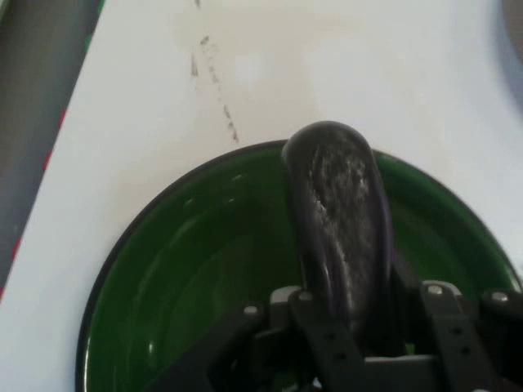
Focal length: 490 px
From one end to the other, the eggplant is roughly 76 mm.
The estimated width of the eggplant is 32 mm.
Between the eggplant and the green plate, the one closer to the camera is the eggplant.
